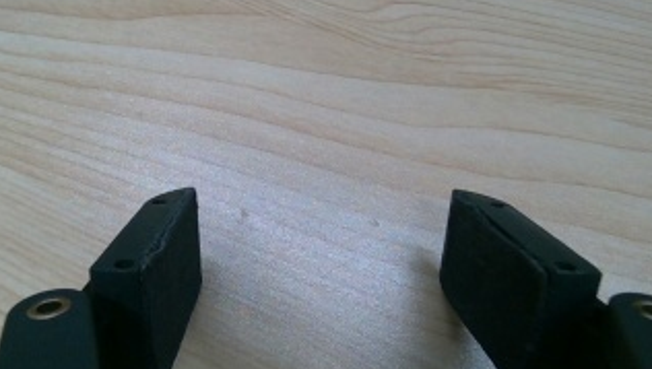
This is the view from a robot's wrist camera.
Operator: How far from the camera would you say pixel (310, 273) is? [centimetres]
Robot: 10.6
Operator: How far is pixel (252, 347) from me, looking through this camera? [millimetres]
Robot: 96
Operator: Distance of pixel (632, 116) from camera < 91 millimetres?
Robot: no
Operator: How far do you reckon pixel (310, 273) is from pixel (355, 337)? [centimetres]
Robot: 1.8
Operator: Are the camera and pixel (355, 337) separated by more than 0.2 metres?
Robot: no
